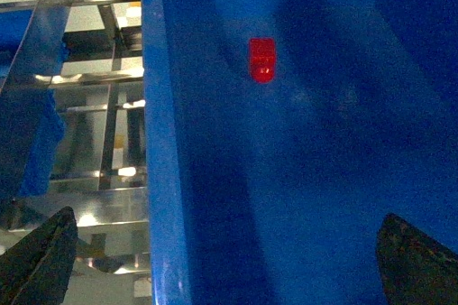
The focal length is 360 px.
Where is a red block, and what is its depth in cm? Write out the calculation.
Location: (261, 60)
Opposite edges: (262, 37), (262, 83)
Apparent size = 83 - 37 = 46 px
Physical size ~ 6.1 cm
Depth = focal length * physical size / apparent size = 360 * 6.1 / 46 = 47.7 cm
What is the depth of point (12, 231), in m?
0.372
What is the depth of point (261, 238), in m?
0.344
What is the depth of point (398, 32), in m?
0.505
